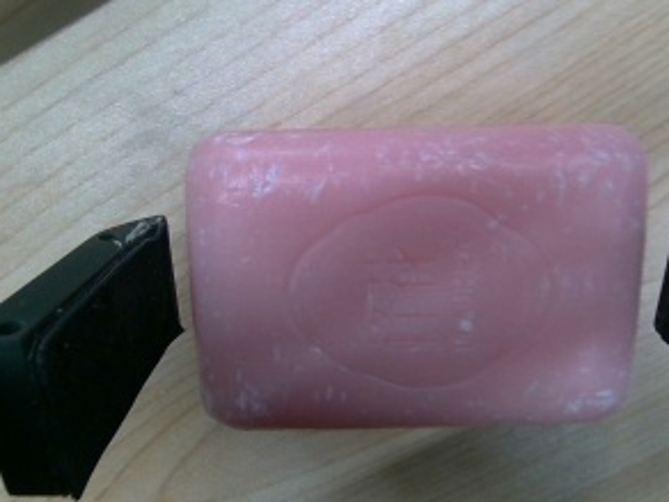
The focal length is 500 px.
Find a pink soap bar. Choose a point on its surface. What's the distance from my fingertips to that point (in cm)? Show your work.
Where the fingertips would meet: pixel (408, 236), depth ≈ 11.2 cm
Pink soap bar: pixel (415, 255), depth ≈ 7.2 cm
Ahead = object depth - fingertip depth = 7.2 - 11.2 = -4.0 cm
Right of the fingertips ≈ -0.2 cm
Down from the fingertips ≈ 0.2 cm
Distance = √(ahead² + right² + down²) = √((-4.0)² + (-0.2)² + 0.2²) = 4.0 cm
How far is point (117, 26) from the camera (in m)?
0.100
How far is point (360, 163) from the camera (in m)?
0.071
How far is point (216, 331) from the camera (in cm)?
7.5
